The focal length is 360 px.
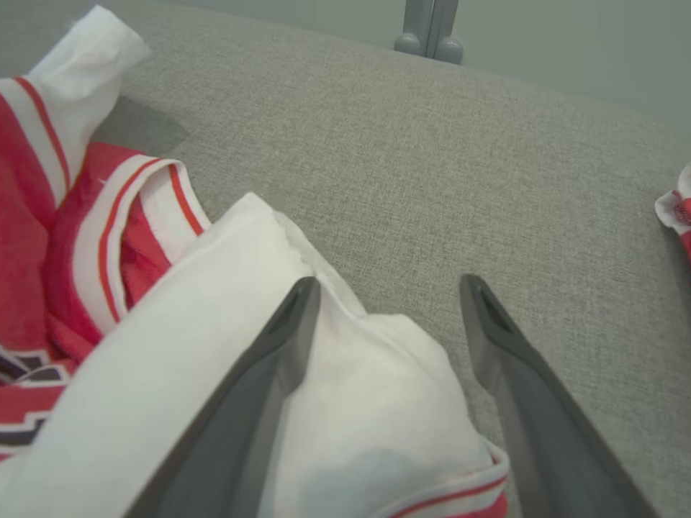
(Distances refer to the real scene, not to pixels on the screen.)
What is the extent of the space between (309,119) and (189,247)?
0.09m

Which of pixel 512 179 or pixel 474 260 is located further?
pixel 512 179

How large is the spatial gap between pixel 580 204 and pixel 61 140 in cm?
22.0

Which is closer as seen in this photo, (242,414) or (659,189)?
(242,414)

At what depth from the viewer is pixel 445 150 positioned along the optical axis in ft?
0.58

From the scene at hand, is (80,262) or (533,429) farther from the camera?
(80,262)

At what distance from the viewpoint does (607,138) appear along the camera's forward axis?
7.69 inches

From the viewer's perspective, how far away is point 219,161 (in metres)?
0.16

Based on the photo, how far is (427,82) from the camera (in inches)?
8.05

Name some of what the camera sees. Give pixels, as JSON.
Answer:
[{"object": "white sleeve", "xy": [203, 346]}]

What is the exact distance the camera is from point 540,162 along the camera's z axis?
179 mm

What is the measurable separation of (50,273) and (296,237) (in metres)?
0.08

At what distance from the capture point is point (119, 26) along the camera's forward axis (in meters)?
0.14

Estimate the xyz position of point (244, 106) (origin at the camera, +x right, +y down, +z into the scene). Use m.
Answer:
(-0.051, -0.078, 0.183)

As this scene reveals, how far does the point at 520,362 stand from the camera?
7.2cm

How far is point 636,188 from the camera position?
17.5 cm

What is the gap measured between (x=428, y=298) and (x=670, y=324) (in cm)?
10.6

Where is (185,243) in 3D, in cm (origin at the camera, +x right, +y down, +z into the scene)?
(-6.0, -0.6, 13.9)
